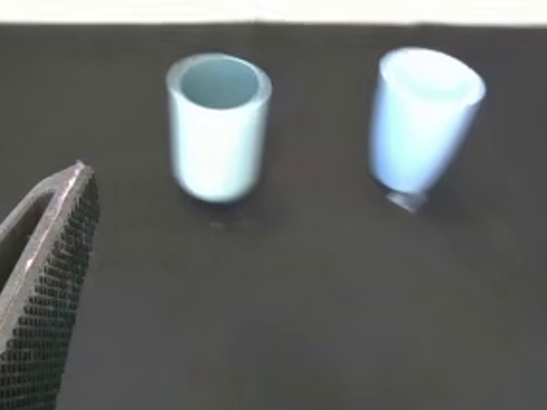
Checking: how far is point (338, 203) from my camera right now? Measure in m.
Around 0.532 m.
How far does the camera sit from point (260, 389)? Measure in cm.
The camera is 40.2 cm from point (260, 389).
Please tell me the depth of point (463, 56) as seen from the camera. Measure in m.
I'd say 0.705 m.
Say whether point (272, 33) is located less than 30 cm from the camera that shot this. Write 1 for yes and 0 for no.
0
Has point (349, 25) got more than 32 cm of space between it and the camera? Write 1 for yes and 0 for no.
1
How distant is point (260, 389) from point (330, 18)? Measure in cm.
My estimate is 48.3 cm.
